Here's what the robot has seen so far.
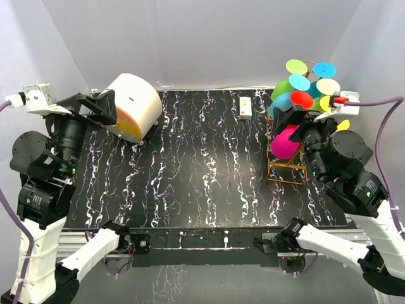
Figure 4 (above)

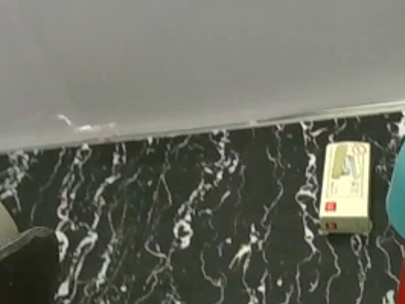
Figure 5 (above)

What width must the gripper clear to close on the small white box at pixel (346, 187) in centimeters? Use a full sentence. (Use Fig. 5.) The breadth of the small white box at pixel (346, 187) is about 5.6 cm.
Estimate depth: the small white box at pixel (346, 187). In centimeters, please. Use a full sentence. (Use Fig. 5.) The depth of the small white box at pixel (346, 187) is 68.9 cm.
